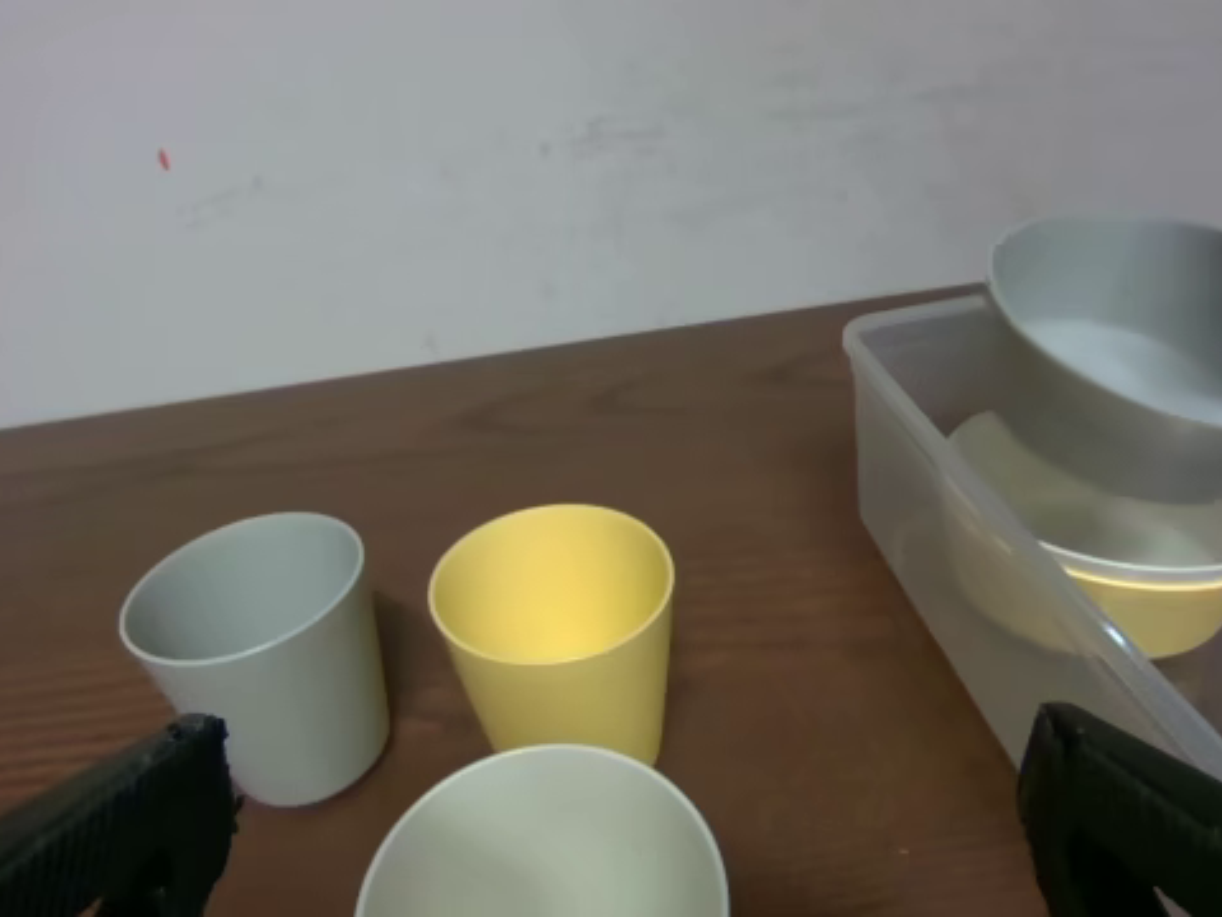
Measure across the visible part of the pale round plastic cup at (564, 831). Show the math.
Actual span ≈ 7.2 cm
Edges: (390, 831), (709, 831)
Span in pixels = 709 - 390 = 319 px
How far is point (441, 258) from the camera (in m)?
0.553
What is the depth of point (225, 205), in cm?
51.9
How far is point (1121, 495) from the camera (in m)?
0.271
